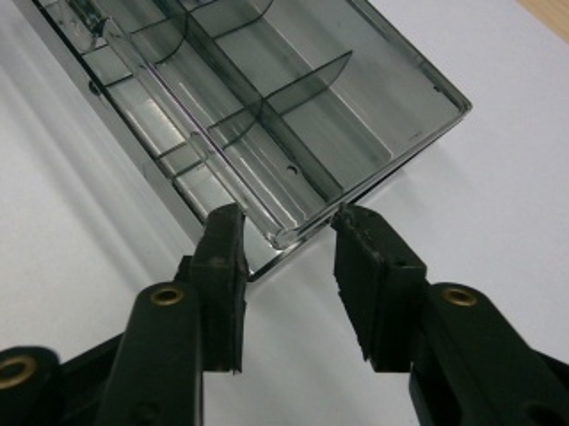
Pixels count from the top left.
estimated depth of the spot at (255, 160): 18.9 cm
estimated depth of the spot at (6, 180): 15.6 cm
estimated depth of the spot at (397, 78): 18.8 cm
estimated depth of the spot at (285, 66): 21.7 cm
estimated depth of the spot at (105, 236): 15.8 cm
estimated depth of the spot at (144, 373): 5.1 cm
